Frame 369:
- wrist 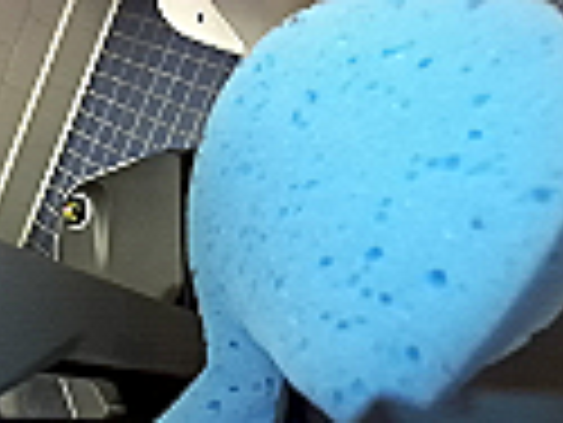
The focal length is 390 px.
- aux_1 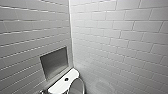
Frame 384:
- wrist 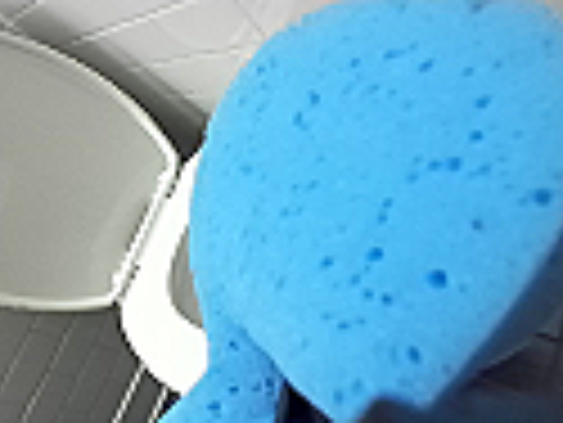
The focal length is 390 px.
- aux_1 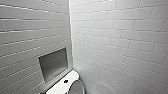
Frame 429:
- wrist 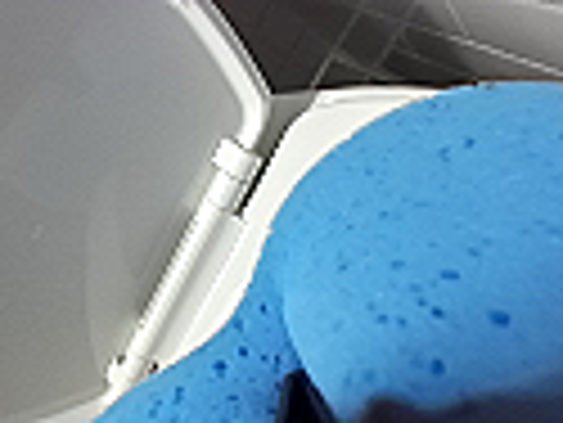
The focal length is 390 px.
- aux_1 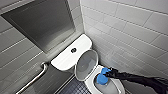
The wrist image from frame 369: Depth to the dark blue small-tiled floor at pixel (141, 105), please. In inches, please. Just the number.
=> 33.0
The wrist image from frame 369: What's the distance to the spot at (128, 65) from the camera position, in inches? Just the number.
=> 33.7
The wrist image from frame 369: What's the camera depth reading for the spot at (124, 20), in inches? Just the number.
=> 34.5
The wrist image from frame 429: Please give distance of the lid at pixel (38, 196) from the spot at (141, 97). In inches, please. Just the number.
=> 3.2
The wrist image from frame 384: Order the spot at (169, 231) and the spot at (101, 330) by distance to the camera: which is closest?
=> spot at (169, 231)
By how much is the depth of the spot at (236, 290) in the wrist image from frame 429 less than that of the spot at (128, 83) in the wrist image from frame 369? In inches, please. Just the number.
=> 23.6
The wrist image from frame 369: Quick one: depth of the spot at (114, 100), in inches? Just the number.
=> 34.0
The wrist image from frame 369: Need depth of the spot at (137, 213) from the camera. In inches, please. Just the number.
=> 21.1
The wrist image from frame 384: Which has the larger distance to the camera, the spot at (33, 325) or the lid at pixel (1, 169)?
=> spot at (33, 325)
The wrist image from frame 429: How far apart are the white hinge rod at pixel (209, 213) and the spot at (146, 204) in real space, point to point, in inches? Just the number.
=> 1.6
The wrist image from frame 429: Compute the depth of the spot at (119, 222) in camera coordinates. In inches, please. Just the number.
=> 9.7
